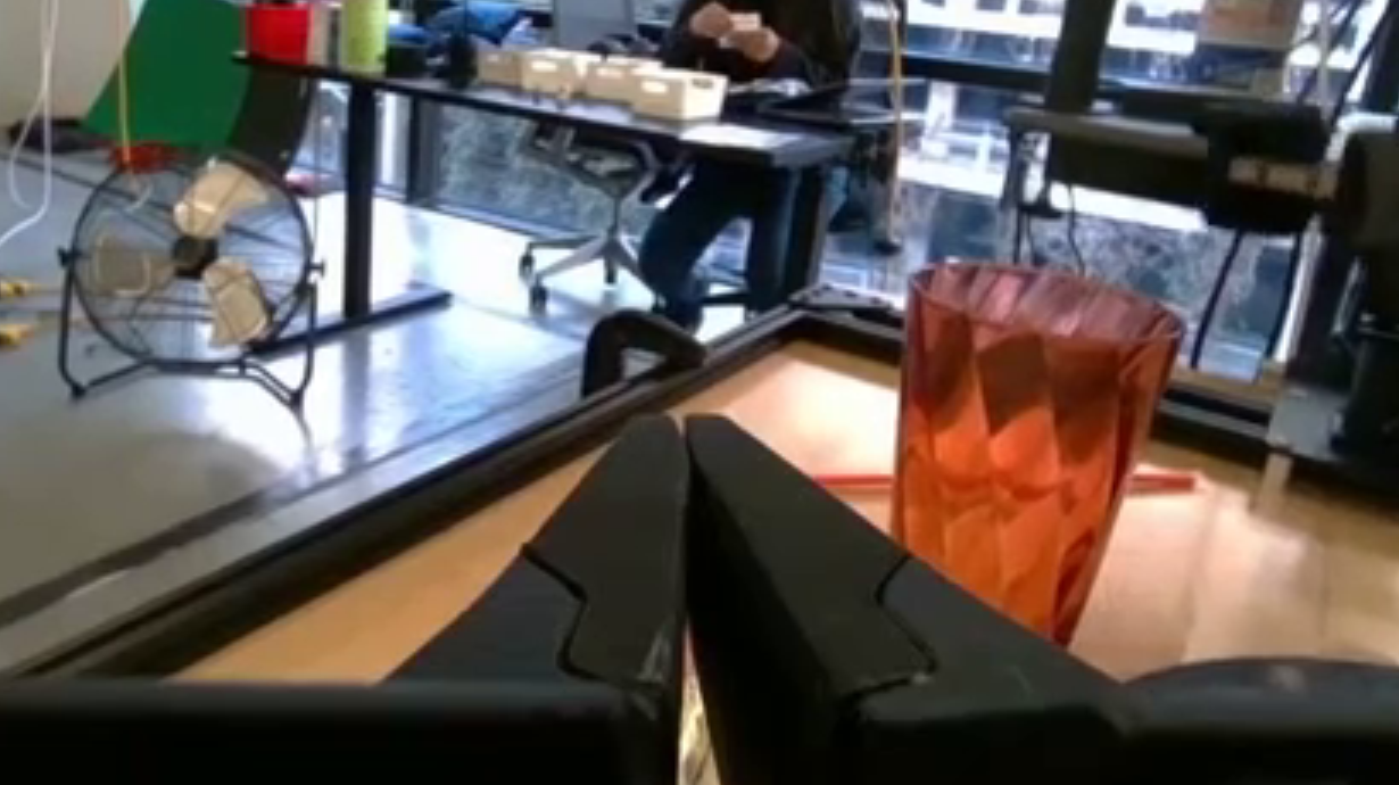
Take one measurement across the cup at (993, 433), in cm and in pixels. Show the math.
True size ≈ 7.8 cm
Endpoints: (901, 402), (1127, 478)
Size in pixels = √((1127 − 901)² + (478 − 402)²) = 238 px
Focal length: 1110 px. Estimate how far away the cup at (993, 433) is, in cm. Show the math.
Depth = focal length × true size ÷ size in pixels = 1110 × 7.8 ÷ 238 = 36.4 cm
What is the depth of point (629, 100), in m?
2.47
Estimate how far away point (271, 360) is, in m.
2.95
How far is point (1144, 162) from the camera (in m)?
1.07
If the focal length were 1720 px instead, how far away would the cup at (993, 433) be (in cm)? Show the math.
Depth = focal length × true size ÷ size in pixels = 1720 × 7.8 ÷ 238 = 56.4 cm
